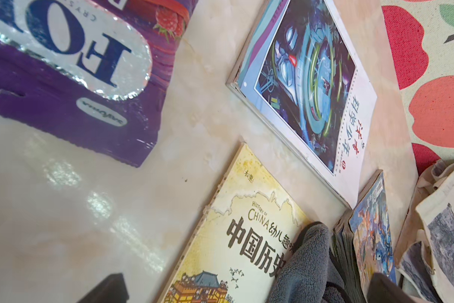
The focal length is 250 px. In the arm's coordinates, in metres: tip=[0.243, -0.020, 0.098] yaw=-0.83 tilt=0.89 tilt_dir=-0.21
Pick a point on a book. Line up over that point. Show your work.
Book: at (299, 77)
Spot straight below the gripper: (149, 229)
Error right in the picture ≈ 0.159 m
Error up in the picture ≈ 0.113 m
Picture right, in the arm's axes = (cos(yaw), sin(yaw)) = (cos(-0.83), sin(-0.83)) = (0.675, -0.738)
Picture up, in the arm's axes = (-sin(yaw), cos(yaw)) = (0.738, 0.675)
Move = error right × picture right + error up × picture up = 0.159 × (0.675, -0.738) + 0.113 × (0.738, 0.675) = (0.191, -0.041) m
Target = tip + move = (0.243, -0.020) + (0.191, -0.041) = (0.434, -0.061) m
Distance to move = √(0.191² + (-0.041)²) = 0.195 m
Lined up before the move (within 0.02 m)? 0.195 ≥ 0.02, so no
